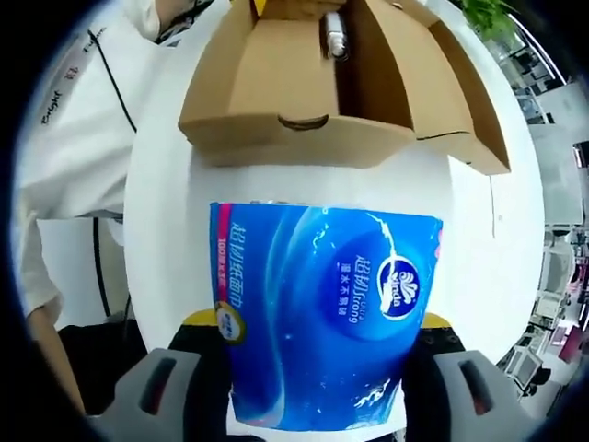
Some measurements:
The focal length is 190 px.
- Nearer to camera: the surface at x=263, y=140, or the blue soft tissue pack at x=322, y=313?
- The blue soft tissue pack at x=322, y=313
- how far away is the surface at x=190, y=81 from the surface at x=270, y=69
- 13.9 cm
- Give me the depth of the white table at x=166, y=239.
- 16.6 cm
- Say how far the blue soft tissue pack at x=322, y=313 is from the white table at x=166, y=239.
- 19.2 cm
- Now find how far the surface at x=263, y=140 is from the surface at x=210, y=305.
- 16.9 cm
- Check whether the distance from the camera to the surface at x=270, y=69 exceeds 9 cm. (yes/no)
- Yes
